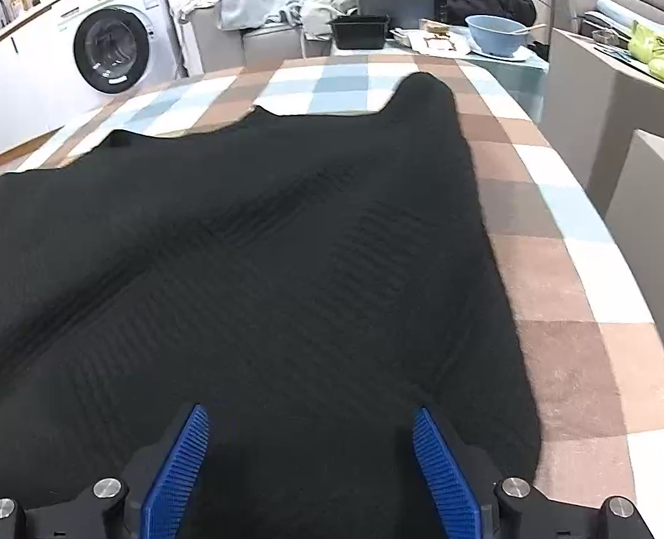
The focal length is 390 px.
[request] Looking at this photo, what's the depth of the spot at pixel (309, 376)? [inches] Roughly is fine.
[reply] 6 inches
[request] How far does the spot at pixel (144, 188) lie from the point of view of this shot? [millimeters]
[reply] 275 millimeters
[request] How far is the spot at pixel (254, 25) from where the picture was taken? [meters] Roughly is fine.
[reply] 1.38 meters
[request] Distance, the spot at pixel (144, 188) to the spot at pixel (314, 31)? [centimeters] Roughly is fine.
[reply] 141 centimeters
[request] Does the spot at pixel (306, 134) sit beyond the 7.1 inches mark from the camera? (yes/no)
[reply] yes
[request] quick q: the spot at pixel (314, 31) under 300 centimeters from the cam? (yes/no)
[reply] yes
